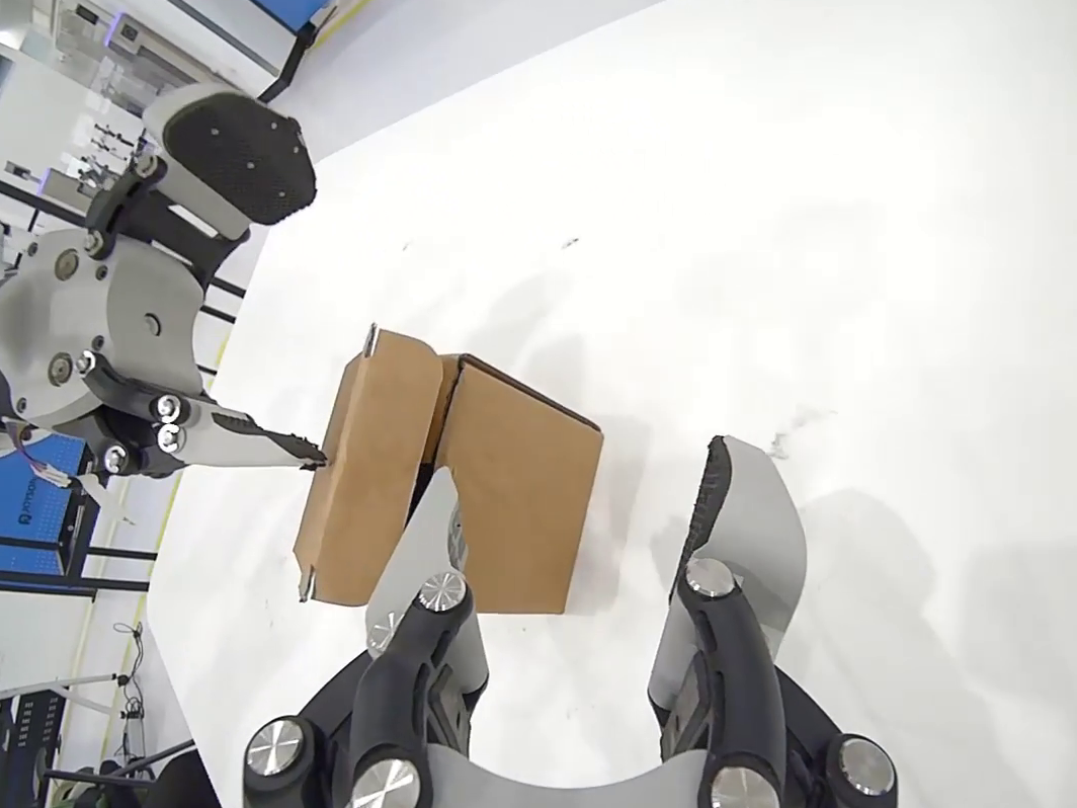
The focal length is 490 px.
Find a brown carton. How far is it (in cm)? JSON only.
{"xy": [411, 410], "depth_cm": 15.5}
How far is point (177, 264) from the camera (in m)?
0.182
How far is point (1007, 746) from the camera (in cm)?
11.1
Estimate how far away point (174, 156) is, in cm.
15.7
